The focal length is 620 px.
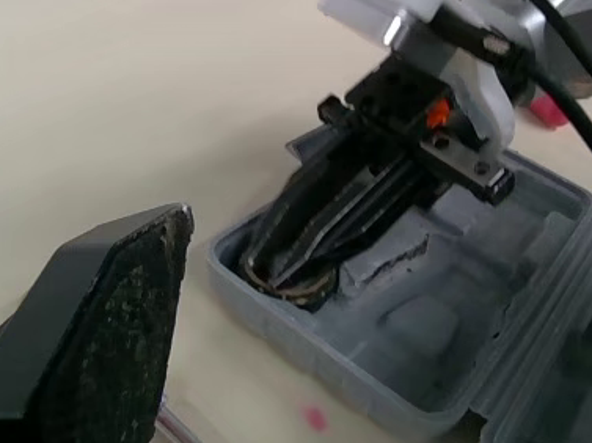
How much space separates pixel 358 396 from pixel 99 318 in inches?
6.76

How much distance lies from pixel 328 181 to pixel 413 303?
0.064 metres

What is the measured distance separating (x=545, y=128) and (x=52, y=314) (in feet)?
1.370

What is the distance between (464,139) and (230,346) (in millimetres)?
120

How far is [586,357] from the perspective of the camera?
0.819ft

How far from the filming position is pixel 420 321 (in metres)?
0.255

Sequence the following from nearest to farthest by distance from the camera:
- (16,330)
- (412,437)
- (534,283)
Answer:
(16,330), (412,437), (534,283)

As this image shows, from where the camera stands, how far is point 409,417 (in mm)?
215

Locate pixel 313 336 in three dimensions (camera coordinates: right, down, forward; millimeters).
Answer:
(7, 42, 233)

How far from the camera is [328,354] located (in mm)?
228

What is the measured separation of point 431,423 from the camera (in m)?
0.211

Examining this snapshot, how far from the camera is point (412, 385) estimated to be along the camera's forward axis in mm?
230

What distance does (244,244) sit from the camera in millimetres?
269

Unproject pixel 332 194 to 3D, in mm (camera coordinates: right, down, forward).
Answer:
(15, -11, 250)

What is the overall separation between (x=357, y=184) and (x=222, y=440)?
10.6 centimetres

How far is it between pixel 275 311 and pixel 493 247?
12.1 cm

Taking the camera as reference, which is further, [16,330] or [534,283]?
[534,283]

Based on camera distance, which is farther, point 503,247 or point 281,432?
point 503,247

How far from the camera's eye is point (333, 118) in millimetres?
255

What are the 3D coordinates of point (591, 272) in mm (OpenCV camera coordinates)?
(143, 25, 289)

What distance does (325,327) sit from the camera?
24.6 cm

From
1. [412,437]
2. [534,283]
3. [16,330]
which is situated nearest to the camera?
[16,330]
